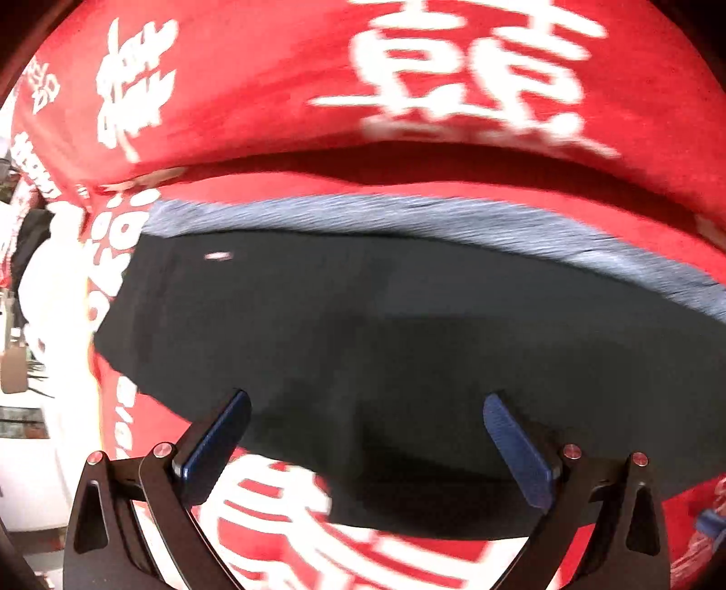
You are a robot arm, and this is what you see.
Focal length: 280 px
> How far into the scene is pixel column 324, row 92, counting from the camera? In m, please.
Estimated at 0.136 meters.
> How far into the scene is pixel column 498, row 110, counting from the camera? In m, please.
Estimated at 0.119 meters.
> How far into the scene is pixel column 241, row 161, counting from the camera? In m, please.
Estimated at 0.256 meters.
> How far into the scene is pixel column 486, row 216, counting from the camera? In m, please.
Estimated at 0.154 meters.
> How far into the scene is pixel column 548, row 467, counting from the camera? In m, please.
Estimated at 0.051 meters.
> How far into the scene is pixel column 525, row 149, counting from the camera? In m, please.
Estimated at 0.149 meters.
